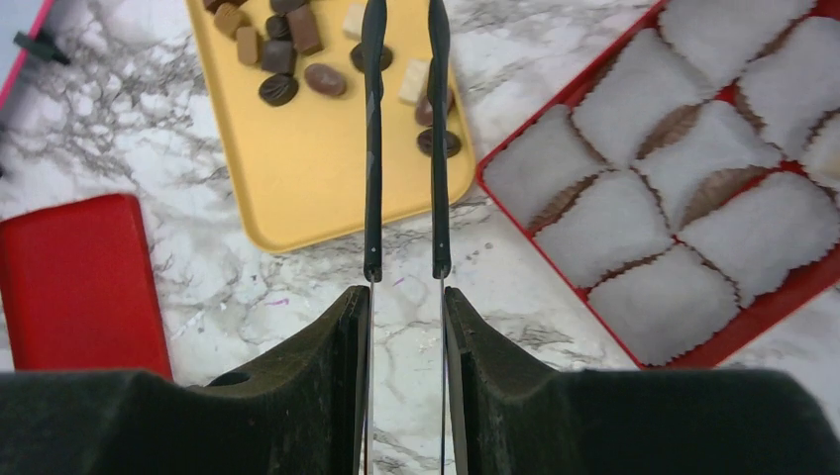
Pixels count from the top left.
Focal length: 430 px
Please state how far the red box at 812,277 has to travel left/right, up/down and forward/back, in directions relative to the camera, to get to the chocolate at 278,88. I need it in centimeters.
left 37.6, then up 15.7, then forward 10.5
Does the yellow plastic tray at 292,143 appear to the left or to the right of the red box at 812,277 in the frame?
left
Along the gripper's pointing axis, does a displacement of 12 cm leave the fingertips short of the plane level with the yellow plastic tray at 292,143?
Yes.
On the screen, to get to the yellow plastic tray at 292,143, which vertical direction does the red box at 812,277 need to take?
up
